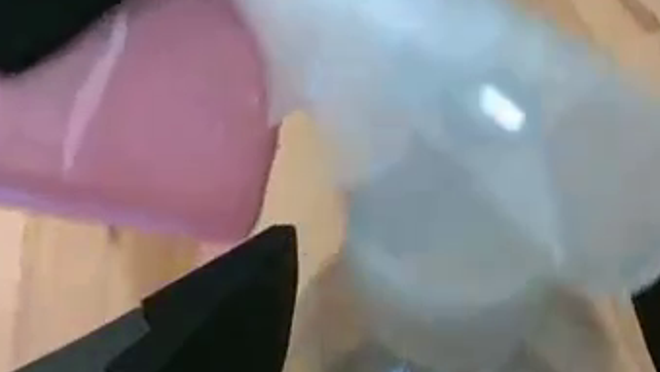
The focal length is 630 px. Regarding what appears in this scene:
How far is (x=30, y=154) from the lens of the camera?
16.1 centimetres

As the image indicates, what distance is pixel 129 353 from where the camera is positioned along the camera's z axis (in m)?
0.067

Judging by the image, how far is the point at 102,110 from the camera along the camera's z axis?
0.164 metres

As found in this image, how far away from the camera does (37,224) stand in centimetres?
39.5

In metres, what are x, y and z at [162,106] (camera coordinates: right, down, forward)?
(-0.042, -0.021, 0.167)

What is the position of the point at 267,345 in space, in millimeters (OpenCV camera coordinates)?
(-9, 23, 93)

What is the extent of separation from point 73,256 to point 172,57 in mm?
245

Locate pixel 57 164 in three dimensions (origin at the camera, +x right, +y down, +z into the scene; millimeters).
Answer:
(-66, -6, 163)

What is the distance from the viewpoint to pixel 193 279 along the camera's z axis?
8.7 centimetres

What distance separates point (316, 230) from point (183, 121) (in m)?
0.204

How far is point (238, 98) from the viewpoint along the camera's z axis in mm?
172

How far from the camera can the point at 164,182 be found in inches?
6.62

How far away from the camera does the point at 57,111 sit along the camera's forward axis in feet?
0.532

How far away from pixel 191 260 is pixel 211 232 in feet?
0.665

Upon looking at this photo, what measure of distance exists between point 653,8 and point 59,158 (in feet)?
1.432

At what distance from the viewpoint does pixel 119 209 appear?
167 mm

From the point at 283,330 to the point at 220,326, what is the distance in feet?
0.083
